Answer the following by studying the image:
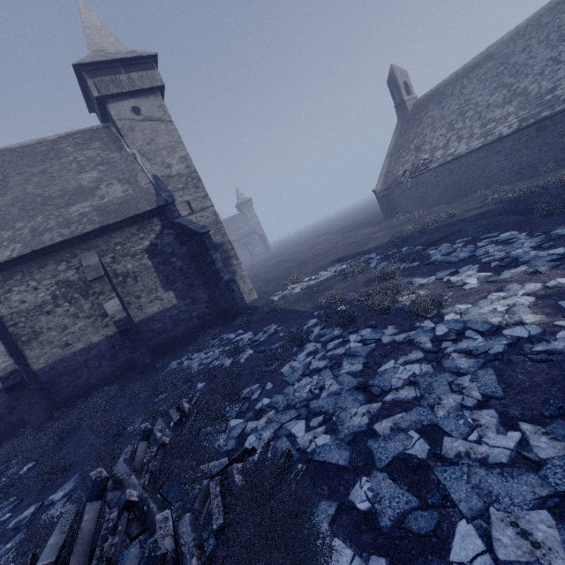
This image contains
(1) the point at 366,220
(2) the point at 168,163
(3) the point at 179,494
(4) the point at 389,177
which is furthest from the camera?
(1) the point at 366,220

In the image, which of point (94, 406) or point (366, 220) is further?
point (366, 220)

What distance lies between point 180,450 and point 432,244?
1202cm

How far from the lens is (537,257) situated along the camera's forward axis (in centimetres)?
676

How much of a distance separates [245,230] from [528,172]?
64.3 m

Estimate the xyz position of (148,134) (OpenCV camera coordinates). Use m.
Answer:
(-7.77, -8.59, 16.41)

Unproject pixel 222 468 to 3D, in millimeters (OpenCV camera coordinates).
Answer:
(-931, 2904, 4414)

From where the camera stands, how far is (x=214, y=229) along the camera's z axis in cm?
1784

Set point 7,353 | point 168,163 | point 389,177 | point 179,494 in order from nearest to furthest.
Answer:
1. point 179,494
2. point 7,353
3. point 168,163
4. point 389,177

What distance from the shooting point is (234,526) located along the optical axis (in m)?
3.27

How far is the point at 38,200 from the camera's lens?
13562 mm

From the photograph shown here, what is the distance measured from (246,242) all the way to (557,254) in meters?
70.5

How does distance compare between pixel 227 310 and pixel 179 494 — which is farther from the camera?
pixel 227 310

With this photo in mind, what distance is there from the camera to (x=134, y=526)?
4.14m

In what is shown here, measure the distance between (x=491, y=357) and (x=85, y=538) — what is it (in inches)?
252

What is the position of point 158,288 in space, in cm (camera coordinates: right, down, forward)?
(-627, 29, 1427)

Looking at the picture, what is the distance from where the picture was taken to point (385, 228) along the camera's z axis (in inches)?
917

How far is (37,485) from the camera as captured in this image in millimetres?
6871

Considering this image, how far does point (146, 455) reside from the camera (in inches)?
213

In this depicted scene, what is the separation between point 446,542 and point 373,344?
3.93m

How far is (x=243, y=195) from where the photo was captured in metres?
78.6

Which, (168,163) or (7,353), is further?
(168,163)

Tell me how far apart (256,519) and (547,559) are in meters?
2.56
